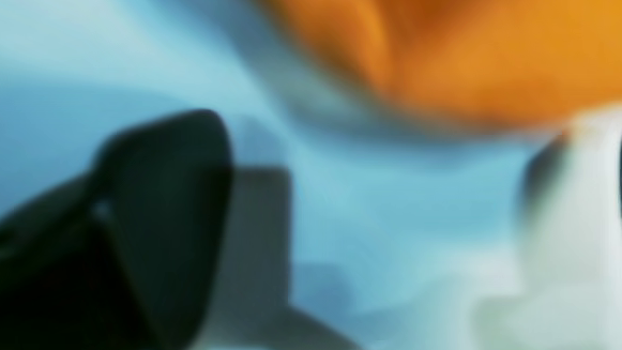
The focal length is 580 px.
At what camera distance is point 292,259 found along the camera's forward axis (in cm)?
13.5

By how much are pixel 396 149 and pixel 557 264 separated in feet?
0.15

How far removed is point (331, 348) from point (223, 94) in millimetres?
63

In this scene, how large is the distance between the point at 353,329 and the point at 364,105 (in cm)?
5.2

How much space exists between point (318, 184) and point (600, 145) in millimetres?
64

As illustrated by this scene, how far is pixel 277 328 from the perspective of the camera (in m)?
0.14

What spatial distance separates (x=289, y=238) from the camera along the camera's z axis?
0.13 m

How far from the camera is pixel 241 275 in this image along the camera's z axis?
0.14 m

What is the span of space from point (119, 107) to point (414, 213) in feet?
0.21

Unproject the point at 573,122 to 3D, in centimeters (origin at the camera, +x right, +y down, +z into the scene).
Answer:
(5.8, -1.2, 12.1)

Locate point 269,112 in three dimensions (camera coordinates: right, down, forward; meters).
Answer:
(-0.008, -0.013, 0.129)

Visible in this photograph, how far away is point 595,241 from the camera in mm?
126

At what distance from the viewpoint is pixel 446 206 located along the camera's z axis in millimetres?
128

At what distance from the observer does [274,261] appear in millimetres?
136

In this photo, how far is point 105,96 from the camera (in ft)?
0.43

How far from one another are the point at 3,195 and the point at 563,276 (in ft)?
0.41

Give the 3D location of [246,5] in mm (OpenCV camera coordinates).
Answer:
(-12, -34, 125)

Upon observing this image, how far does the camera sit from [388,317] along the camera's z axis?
0.443 feet
